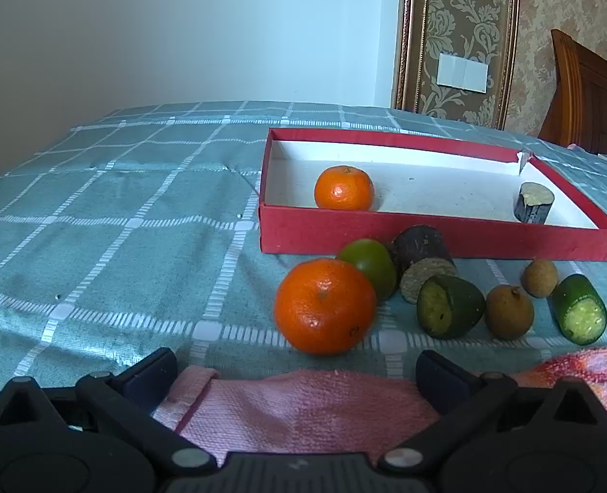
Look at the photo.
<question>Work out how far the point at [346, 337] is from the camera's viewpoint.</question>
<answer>Approximately 0.15 meters.</answer>
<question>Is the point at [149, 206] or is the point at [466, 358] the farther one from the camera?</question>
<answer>The point at [149, 206].</answer>
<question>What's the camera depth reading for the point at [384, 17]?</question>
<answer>Approximately 0.78 meters.</answer>
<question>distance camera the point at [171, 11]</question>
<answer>Approximately 0.69 meters.</answer>
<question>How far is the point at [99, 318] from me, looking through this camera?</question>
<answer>Approximately 0.17 meters.</answer>
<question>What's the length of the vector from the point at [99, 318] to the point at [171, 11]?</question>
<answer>Approximately 0.82 meters.</answer>
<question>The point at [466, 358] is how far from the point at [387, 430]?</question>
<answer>Approximately 0.07 meters.</answer>
